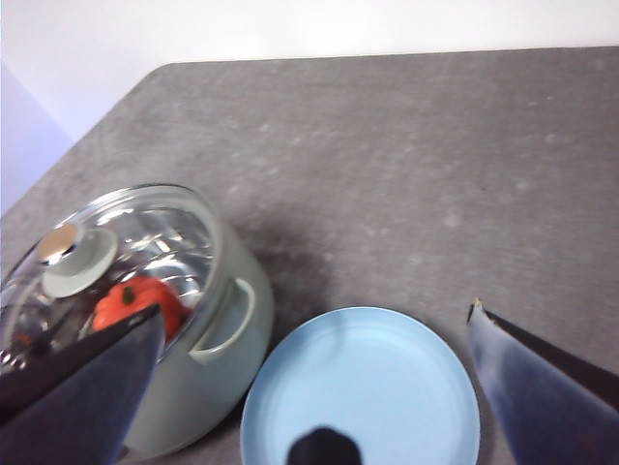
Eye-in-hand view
how much the gripper must go left-right, up-down and front-back for touching the plate near (x=388, y=387) (cm)? Use a full sentence.
The move that takes the tool tip to the plate near (x=388, y=387), in its own frame, is 6.4 centimetres right, 20.0 centimetres down and 19.9 centimetres forward.
